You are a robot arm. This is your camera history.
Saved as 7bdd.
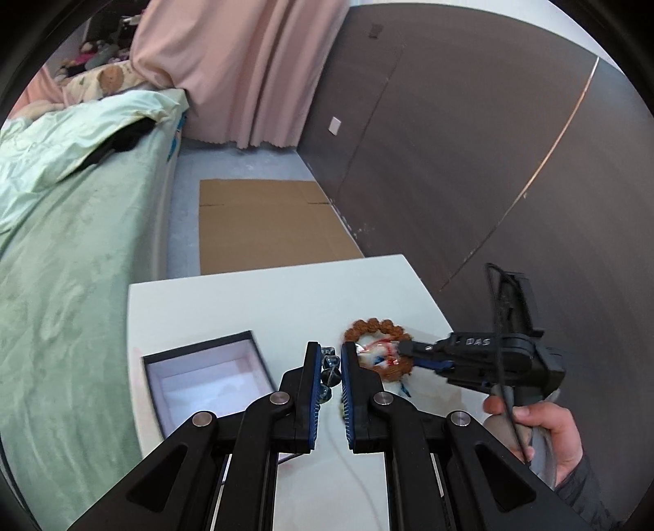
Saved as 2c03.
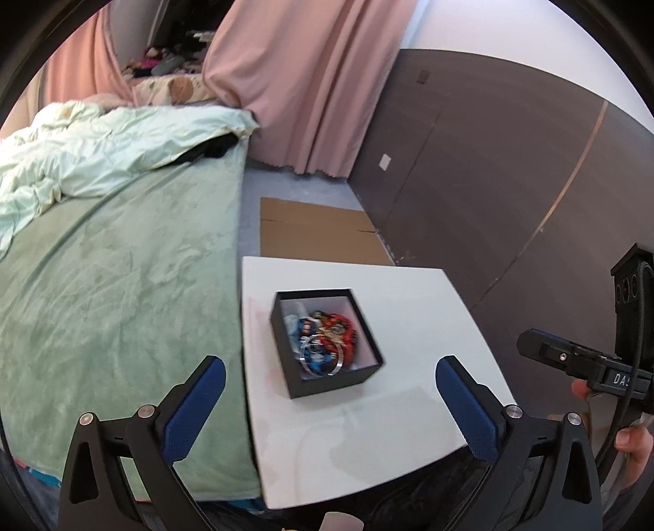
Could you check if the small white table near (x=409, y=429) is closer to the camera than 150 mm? no
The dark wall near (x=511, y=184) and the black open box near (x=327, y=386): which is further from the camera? the dark wall
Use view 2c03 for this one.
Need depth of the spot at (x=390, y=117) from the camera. 1323 mm
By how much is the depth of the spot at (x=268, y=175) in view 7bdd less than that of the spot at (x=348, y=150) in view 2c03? 285 mm
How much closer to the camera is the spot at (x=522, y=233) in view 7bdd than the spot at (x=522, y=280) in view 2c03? 130 mm
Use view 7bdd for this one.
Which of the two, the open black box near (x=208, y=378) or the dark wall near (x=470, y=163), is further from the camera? the dark wall
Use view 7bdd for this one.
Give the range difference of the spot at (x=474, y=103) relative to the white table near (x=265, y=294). 213 mm
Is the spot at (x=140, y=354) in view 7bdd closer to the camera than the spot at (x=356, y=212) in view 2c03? yes
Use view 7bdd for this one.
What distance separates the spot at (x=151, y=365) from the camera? 163 mm
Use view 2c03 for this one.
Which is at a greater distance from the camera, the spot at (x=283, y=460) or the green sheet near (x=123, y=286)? the green sheet near (x=123, y=286)
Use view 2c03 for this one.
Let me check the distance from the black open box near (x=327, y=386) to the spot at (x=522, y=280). 737 mm
